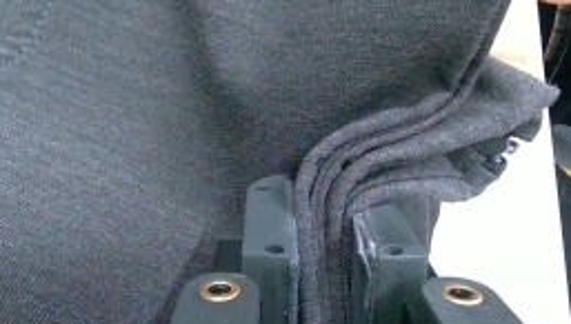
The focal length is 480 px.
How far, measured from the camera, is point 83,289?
0.10 m

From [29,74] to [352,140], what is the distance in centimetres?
9.3

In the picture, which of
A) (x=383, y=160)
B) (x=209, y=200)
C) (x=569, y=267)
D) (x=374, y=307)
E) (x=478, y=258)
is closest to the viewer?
(x=374, y=307)

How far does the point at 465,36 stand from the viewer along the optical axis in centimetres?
10.3

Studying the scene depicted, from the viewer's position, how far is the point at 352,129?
4.03 inches

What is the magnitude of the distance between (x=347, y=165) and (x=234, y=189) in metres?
0.04

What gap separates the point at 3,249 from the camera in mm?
100

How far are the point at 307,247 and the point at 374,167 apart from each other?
23 millimetres

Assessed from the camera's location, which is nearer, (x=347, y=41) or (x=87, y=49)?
(x=347, y=41)

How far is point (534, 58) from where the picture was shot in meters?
0.31

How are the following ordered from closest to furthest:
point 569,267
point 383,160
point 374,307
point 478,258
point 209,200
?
point 374,307, point 383,160, point 209,200, point 478,258, point 569,267

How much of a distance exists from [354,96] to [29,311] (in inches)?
3.31

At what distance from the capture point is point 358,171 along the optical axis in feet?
0.32

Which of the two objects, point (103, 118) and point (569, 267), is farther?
point (569, 267)

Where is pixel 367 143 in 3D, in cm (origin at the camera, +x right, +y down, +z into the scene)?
(1.7, -0.4, 10.1)

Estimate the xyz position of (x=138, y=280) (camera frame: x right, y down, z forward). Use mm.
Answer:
(-35, 28, 111)

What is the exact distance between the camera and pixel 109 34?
141 millimetres

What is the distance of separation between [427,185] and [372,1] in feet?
0.14

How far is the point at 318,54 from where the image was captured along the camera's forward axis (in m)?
0.11

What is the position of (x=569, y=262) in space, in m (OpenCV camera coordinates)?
(0.146, 0.052, 0.246)

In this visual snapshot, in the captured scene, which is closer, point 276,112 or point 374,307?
point 374,307

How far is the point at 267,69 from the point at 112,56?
4.9cm

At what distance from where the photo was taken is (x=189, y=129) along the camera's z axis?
0.437 feet
